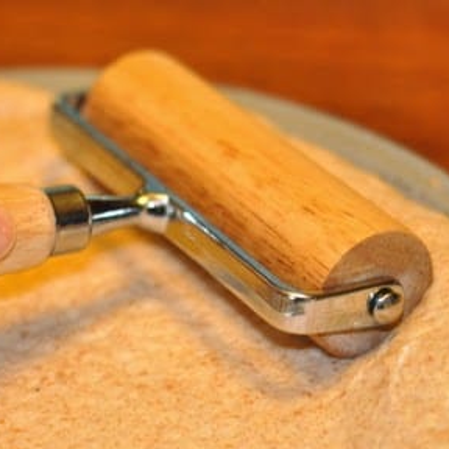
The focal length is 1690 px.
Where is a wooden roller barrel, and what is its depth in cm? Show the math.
Location: (256, 186)
Endpoints: (103, 70), (415, 304)
Apparent span = sqrt((415 - 103)**2 + (304 - 70)**2) = 390 px
Actual span ~ 8.8 cm
Depth = focal length * actual span / apparent span = 1690 * 8.8 / 390 = 38.1 cm
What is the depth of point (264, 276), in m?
0.356
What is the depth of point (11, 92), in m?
0.470
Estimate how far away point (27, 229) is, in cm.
35.2
